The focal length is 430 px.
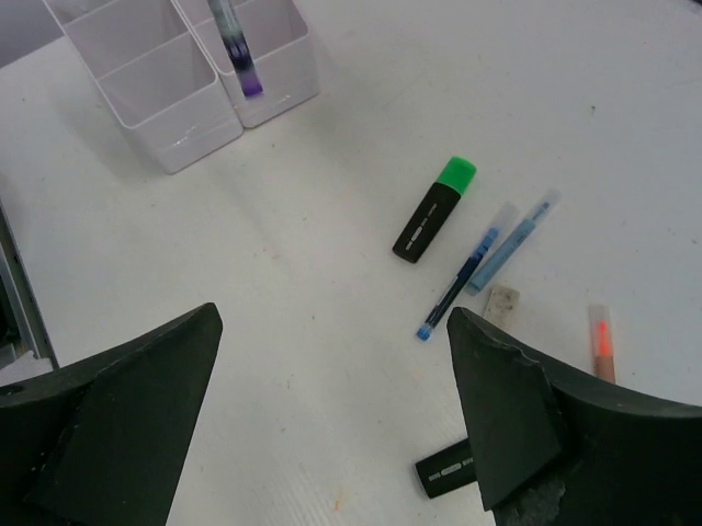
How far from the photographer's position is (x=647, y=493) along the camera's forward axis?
0.185ft

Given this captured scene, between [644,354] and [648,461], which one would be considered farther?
[644,354]

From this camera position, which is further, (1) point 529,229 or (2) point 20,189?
(2) point 20,189

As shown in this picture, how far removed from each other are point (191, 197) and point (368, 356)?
23.5 centimetres

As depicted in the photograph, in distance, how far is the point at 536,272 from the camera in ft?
1.13

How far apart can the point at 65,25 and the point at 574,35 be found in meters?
0.49

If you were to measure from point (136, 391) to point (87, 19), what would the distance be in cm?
41.9

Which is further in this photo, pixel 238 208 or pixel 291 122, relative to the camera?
pixel 291 122

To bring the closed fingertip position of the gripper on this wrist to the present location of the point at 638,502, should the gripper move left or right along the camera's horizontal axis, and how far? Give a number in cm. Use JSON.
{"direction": "right", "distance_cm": 4.6}

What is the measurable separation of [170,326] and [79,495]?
0.169ft

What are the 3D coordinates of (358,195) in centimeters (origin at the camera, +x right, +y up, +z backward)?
(0.6, 6.8, -39.7)

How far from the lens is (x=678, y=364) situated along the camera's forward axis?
30.4 centimetres

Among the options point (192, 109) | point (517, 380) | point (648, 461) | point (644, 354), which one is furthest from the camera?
point (192, 109)

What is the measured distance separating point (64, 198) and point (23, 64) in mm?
244

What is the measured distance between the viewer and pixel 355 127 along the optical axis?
430 millimetres

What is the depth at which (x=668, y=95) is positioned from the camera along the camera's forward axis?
15.70 inches

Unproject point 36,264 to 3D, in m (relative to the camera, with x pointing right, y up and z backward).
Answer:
(-0.303, 0.005, -0.410)

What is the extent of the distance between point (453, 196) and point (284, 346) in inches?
7.46

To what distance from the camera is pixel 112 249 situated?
407 millimetres

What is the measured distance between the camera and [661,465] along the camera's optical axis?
0.173 feet

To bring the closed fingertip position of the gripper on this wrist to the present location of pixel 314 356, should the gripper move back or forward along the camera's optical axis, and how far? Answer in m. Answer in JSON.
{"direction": "forward", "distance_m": 0.190}

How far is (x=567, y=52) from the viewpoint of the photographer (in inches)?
17.19

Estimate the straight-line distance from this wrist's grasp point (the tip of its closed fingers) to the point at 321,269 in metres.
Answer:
0.22

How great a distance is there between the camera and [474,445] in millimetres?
122

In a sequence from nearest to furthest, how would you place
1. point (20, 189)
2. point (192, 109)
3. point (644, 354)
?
point (644, 354) → point (192, 109) → point (20, 189)

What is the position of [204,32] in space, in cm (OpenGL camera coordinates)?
(-13.3, 21.6, -38.7)

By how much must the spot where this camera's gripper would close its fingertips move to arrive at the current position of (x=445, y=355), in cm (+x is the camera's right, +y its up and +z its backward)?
(7.8, -4.9, -17.8)
